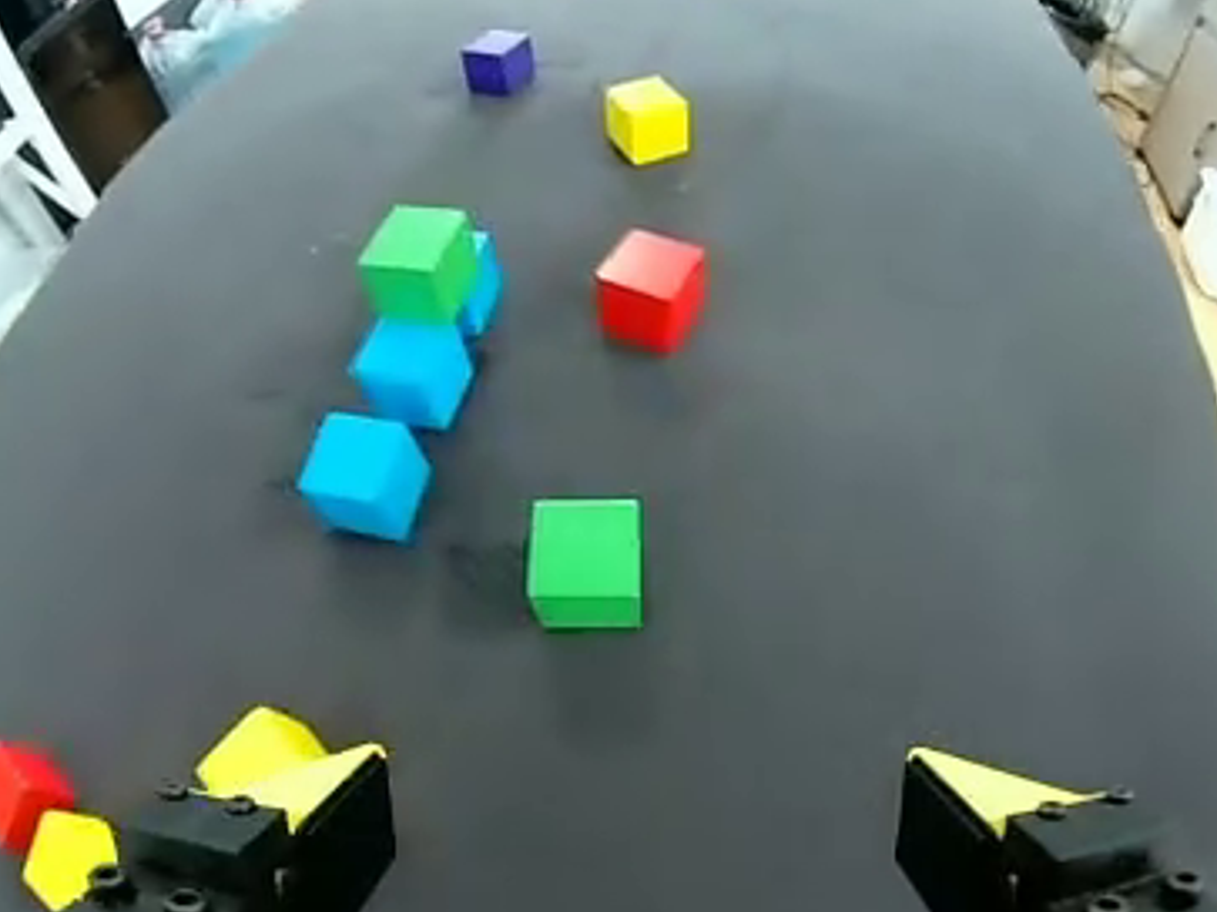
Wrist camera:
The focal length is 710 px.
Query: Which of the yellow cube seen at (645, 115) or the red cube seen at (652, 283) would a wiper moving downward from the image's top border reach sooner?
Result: the yellow cube
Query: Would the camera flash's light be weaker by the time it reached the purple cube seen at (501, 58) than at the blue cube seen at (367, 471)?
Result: yes
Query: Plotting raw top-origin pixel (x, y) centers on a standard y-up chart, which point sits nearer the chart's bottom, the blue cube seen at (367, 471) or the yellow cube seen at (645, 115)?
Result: the yellow cube
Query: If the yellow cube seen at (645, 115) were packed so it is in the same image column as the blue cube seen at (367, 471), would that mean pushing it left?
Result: yes
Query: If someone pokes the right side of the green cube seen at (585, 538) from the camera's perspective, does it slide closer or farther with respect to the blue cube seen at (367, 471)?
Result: closer
